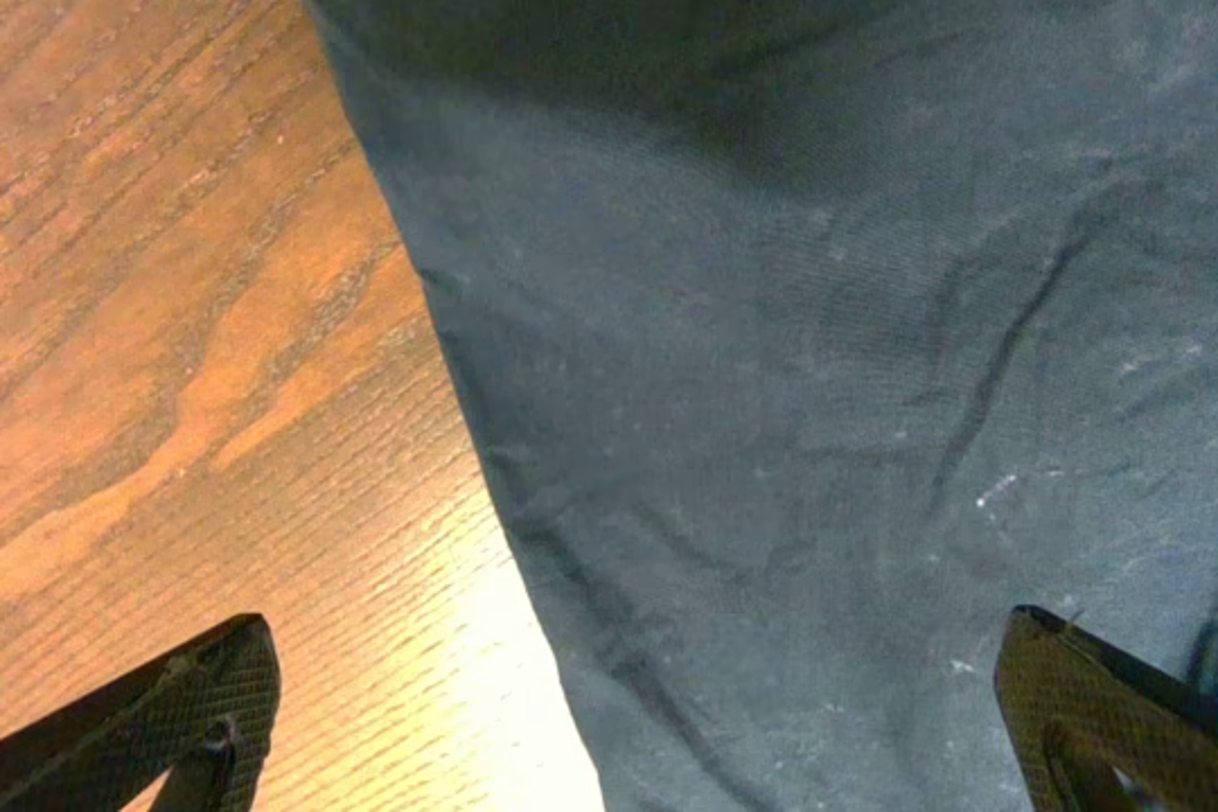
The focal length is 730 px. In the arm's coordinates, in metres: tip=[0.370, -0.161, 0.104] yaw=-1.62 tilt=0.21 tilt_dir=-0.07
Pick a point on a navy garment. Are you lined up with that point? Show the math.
Navy garment: pixel (887, 262)
Going straight down, the gripper lands at: (631, 444)
Offset right in the image ≈ 0.059 m
Offset up in the image ≈ 0.051 m
Image right, in the arm's axes = (cos(yaw), sin(yaw)) = (cos(-1.62), sin(-1.62)) = (-0.049, -0.999)
Image up, in the arm's axes = (-sin(yaw), cos(yaw)) = (0.999, -0.049)
Move = offset right × image right + offset up × image up = 0.059 × (-0.049, -0.999) + 0.051 × (0.999, -0.049) = (0.048, -0.061) m
Target = tip + move = (0.370, -0.161) + (0.048, -0.061) = (0.418, -0.222) m
Length of the move = √(0.048² + (-0.061)²) = 0.078 m
Lined up (within 0.02 m)? 0.078 ≥ 0.02, so no
